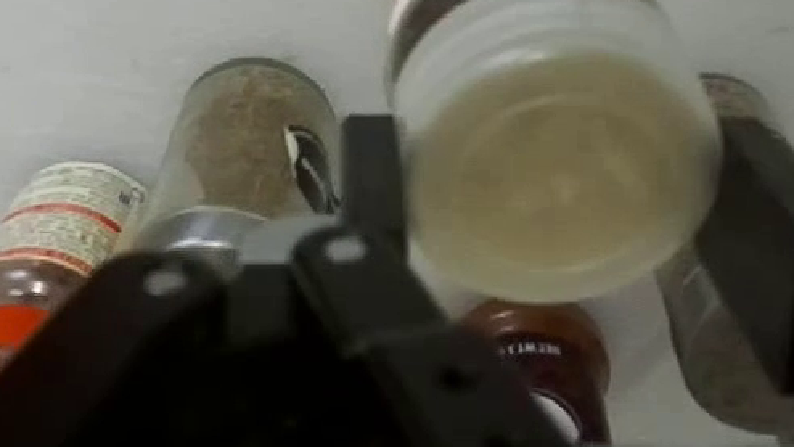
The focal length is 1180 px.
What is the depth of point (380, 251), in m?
0.125
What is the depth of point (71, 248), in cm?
29.9
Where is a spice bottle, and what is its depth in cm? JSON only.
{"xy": [555, 116], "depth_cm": 16.4}
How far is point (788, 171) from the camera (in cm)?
14.6
